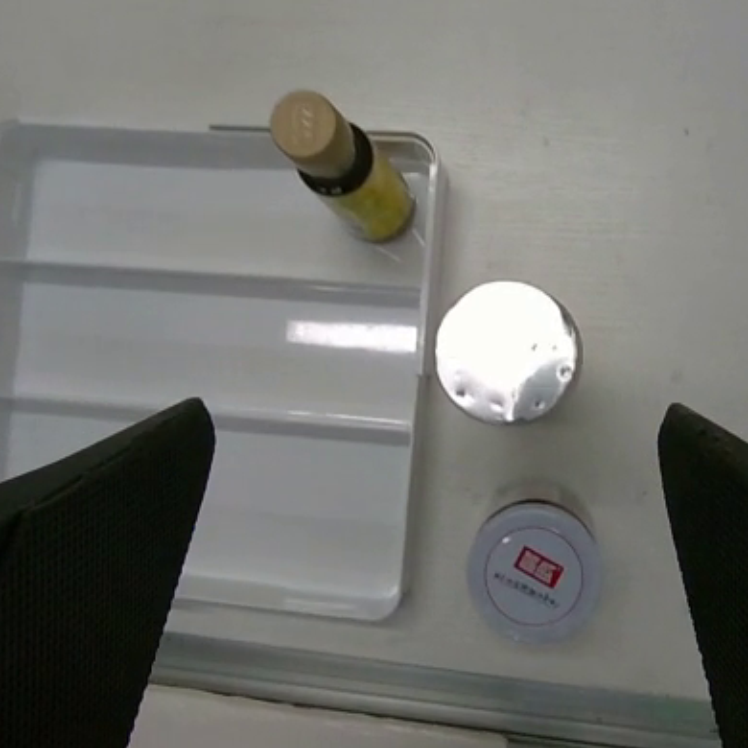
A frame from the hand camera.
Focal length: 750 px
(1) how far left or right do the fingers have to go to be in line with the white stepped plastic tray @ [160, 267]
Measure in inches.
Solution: 7.2 in left.
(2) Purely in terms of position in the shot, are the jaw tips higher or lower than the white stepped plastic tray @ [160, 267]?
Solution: Lower.
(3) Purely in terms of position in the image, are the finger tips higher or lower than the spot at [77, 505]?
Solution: Higher.
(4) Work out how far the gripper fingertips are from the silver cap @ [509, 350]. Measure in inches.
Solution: Roughly 5.7 in.
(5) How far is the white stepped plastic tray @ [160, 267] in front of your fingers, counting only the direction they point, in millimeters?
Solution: Roughly 241 mm.
